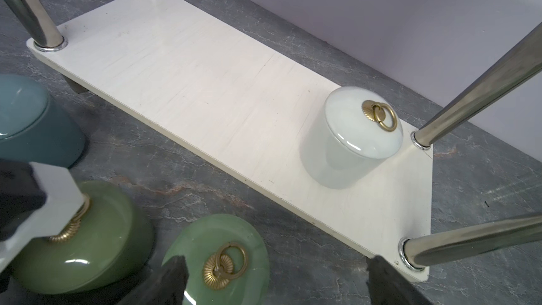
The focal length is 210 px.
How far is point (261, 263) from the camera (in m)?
0.17
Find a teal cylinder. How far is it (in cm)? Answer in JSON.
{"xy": [26, 130], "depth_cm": 18.3}
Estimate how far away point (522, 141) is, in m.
0.45
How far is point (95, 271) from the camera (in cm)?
14.8
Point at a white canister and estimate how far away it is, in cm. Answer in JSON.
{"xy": [353, 136], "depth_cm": 17.2}
